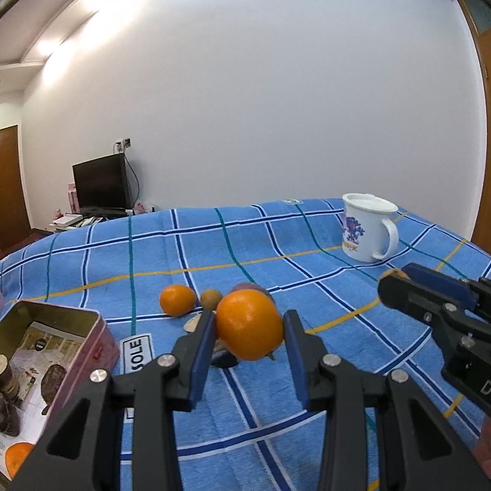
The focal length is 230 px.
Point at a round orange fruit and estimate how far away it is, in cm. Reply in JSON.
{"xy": [249, 327], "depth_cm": 10.8}
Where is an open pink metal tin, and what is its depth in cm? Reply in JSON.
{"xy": [99, 332], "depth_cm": 16.0}
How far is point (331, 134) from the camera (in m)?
1.069
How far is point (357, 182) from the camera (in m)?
1.138
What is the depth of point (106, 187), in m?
1.548
